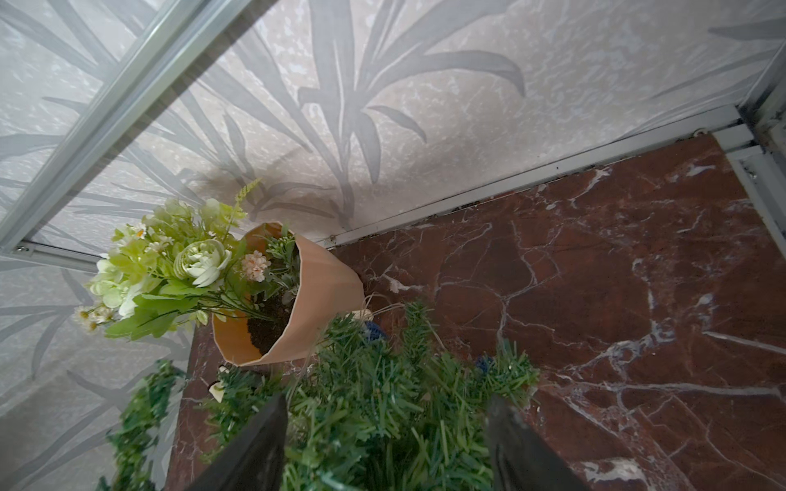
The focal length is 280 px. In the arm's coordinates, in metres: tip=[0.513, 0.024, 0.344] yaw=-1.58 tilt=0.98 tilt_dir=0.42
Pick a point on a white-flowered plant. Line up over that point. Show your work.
White-flowered plant: pixel (178, 271)
Where the gripper would land: (520, 379)
Gap right in the image ≈ -0.296 m
Gap up in the image ≈ 0.101 m
Image right, in the arm's axes = (cos(yaw), sin(yaw)) = (cos(-1.58), sin(-1.58)) = (-0.009, -1.000)
Image up, in the arm's axes = (-sin(yaw), cos(yaw)) = (1.000, -0.009)
Move = gap right * image right + gap up * image up = -0.296 * (-0.009, -1.000) + 0.101 * (1.000, -0.009) = (0.104, 0.295) m
New position = tip + move = (0.513, 0.024) + (0.104, 0.295) = (0.617, 0.319) m
Length of the move = sqrt(0.104^2 + 0.295^2) = 0.313 m
Lined up before moving (within 0.02 m)? 0.313 >= 0.02, so no
